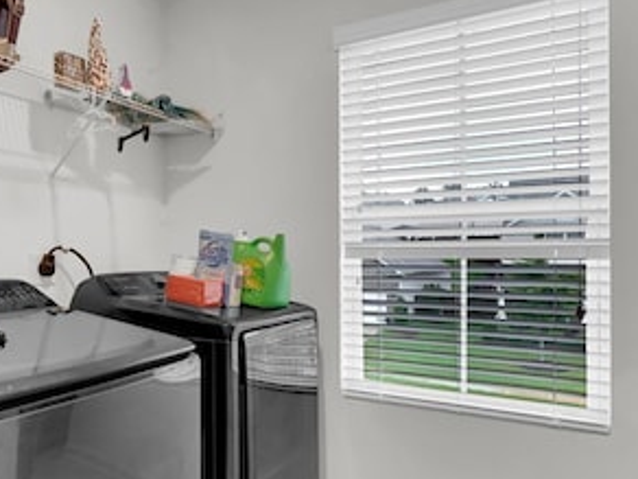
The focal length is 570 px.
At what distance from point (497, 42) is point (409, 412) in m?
1.47

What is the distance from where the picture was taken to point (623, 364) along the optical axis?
2183 mm

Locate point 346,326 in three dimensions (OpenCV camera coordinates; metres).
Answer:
(0.09, 0.38, 2.54)

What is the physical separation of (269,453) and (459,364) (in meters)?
0.84

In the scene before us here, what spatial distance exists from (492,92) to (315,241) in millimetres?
896

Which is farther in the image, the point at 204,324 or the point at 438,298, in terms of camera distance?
the point at 438,298

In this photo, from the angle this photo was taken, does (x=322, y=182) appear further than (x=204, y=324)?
Yes

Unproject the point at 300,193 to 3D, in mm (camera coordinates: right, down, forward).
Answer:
(-109, -206, 2622)

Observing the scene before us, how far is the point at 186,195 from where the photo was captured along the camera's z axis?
2.82m

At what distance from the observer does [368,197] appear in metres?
2.53

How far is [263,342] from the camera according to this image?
1997 millimetres

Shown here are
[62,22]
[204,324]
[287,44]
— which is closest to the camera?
[204,324]

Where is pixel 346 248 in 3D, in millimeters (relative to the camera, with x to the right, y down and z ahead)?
(90, 41, 2558)

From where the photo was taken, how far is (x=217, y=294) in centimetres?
210

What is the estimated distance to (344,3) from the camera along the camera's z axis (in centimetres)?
255

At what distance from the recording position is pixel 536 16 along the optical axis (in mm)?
2298

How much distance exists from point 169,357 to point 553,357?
1.47 metres

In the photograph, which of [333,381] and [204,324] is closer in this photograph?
[204,324]

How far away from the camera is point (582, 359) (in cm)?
222

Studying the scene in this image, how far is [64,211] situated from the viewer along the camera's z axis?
2.20 meters

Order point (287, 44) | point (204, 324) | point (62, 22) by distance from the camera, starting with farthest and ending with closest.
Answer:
point (287, 44) > point (62, 22) > point (204, 324)

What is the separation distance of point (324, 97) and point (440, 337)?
1.13 meters

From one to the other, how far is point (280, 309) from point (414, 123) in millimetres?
930
